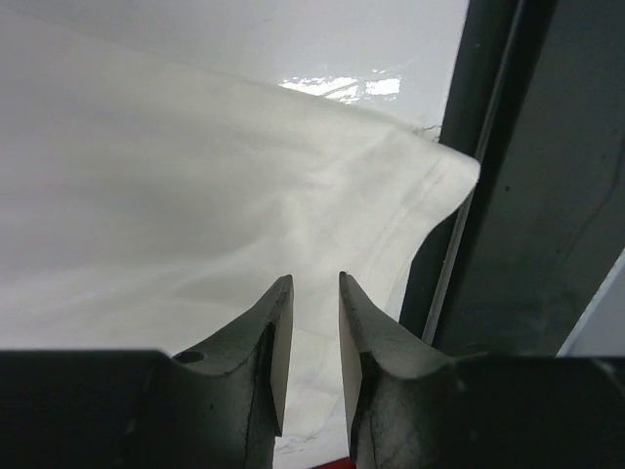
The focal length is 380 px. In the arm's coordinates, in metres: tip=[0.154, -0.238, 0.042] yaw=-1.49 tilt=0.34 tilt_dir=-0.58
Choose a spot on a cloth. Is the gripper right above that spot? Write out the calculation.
Cloth: pixel (168, 186)
Spot straight below the gripper: (297, 231)
Gap right in the image ≈ -0.051 m
Gap up in the image ≈ 0.031 m
Image right, in the arm's axes = (cos(yaw), sin(yaw)) = (cos(-1.49), sin(-1.49)) = (0.081, -0.997)
Image up, in the arm's axes = (-sin(yaw), cos(yaw)) = (0.997, 0.081)
Move = gap right * image right + gap up * image up = -0.051 * (0.081, -0.997) + 0.031 * (0.997, 0.081) = (0.027, 0.053) m
Goal = tip + move = (0.154, -0.238) + (0.027, 0.053) = (0.181, -0.185) m
Distance to move = sqrt(0.027^2 + 0.053^2) = 0.059 m
Lined up (within 0.02 m)? 0.059 >= 0.02, so no
